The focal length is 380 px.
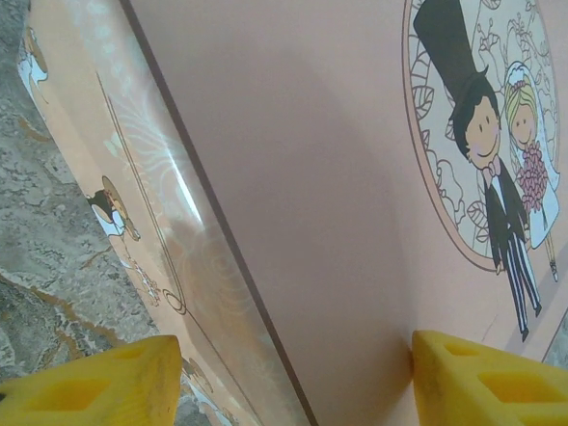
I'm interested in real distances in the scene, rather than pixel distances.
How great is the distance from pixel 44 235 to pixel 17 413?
72mm

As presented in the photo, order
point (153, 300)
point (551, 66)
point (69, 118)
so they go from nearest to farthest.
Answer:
point (69, 118)
point (153, 300)
point (551, 66)

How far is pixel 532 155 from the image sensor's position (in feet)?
0.473

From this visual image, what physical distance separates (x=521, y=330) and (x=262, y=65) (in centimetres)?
13.1

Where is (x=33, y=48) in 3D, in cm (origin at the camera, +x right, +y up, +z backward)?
(-6.0, 4.0, -9.0)

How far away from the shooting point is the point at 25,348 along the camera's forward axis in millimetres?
115

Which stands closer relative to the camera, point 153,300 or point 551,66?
point 153,300

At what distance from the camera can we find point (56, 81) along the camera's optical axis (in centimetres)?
8.5

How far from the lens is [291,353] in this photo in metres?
0.069

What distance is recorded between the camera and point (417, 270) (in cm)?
9.3

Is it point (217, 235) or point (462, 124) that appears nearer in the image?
point (217, 235)

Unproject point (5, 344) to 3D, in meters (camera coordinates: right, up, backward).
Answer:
(-0.083, -0.039, -0.112)

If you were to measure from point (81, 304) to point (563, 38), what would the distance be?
22.6 centimetres

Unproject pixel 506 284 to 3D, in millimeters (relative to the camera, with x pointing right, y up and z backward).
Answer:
(76, -24, -128)

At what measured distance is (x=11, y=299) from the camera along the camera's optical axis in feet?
0.370

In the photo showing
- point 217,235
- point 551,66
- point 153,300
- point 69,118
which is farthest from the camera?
point 551,66

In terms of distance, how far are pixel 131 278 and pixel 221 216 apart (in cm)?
8.4

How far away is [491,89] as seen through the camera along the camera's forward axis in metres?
0.122

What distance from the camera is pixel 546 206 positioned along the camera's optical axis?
0.152m

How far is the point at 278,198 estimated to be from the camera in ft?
0.222

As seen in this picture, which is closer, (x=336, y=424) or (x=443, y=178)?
(x=336, y=424)

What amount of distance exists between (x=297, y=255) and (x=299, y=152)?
0.019 meters

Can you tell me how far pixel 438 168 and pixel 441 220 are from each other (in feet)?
0.046
